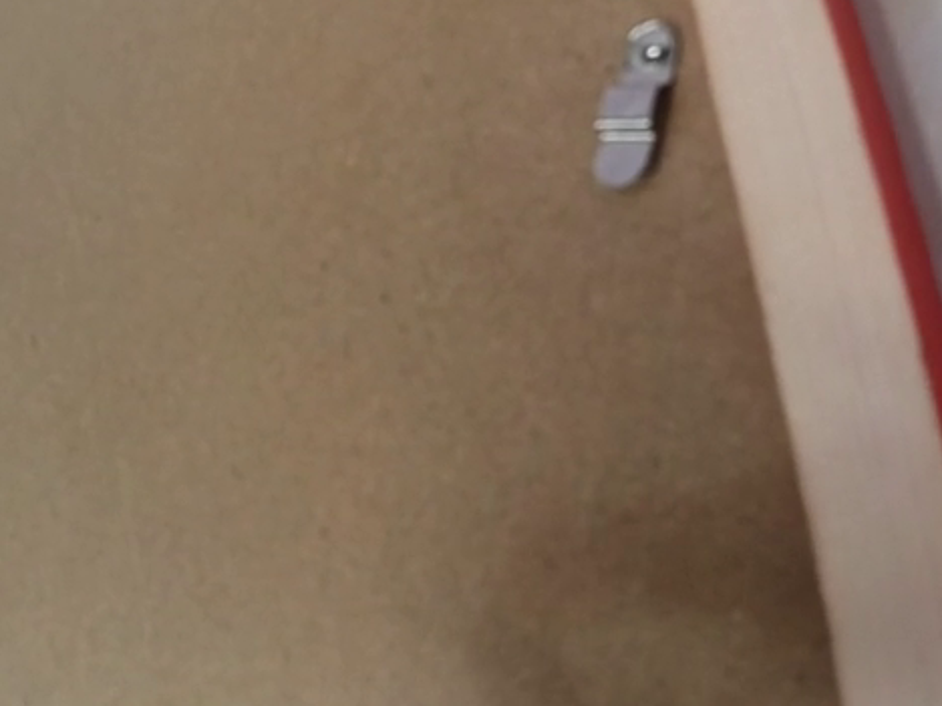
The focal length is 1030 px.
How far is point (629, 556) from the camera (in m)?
0.133
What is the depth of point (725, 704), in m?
0.123
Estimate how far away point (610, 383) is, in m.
0.139
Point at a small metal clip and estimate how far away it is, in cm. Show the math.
Location: (629, 127)
Endpoints: (614, 187), (654, 21)
Apparent size = sqrt((654 - 614)^2 + (187 - 21)^2) = 171 px
True size ≈ 2.5 cm
Distance from the camera = focal length * true size / apparent size = 1030 * 2.5 / 171 = 15.1 cm
